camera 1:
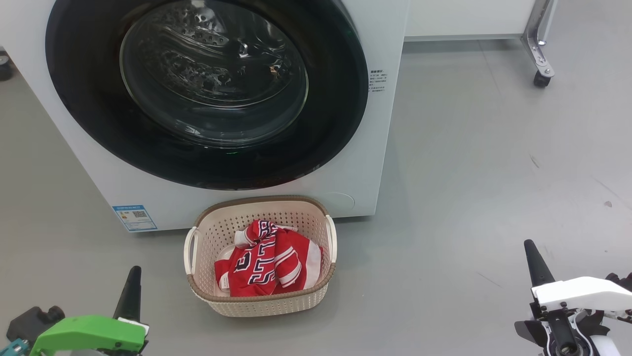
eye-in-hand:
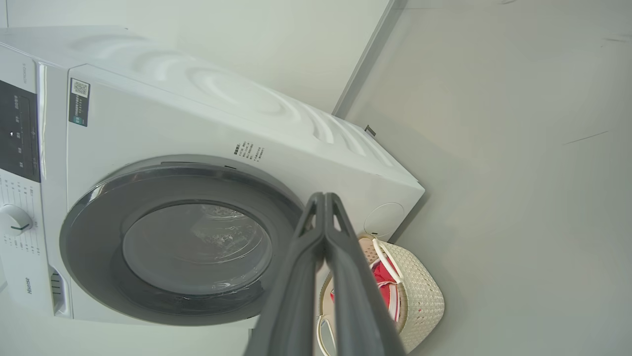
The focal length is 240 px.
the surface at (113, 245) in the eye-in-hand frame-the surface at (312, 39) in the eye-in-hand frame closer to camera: The surface at (113, 245) in the eye-in-hand frame.
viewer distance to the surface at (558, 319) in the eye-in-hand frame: 30.7 cm.
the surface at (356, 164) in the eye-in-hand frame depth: 47.9 cm.
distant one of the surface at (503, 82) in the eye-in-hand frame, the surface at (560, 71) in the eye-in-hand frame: The surface at (503, 82) in the eye-in-hand frame.
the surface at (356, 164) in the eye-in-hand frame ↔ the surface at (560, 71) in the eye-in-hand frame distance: 38.3 cm.
